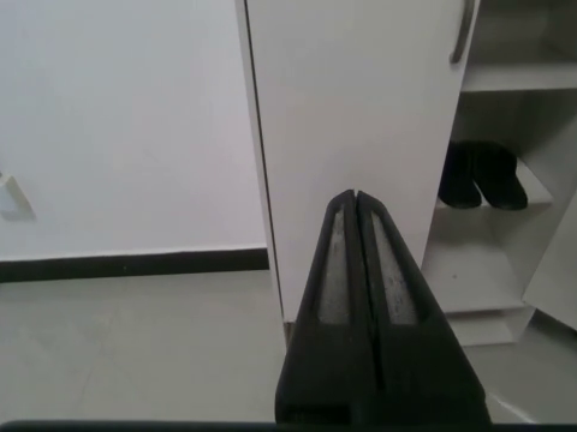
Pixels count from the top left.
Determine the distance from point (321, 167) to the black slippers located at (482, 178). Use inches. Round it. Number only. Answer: 14
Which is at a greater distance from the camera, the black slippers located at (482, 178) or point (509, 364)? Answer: point (509, 364)
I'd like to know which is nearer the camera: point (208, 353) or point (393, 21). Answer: point (393, 21)
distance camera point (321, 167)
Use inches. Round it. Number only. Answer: 21
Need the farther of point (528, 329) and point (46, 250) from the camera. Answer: point (46, 250)
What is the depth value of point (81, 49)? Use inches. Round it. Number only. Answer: 28
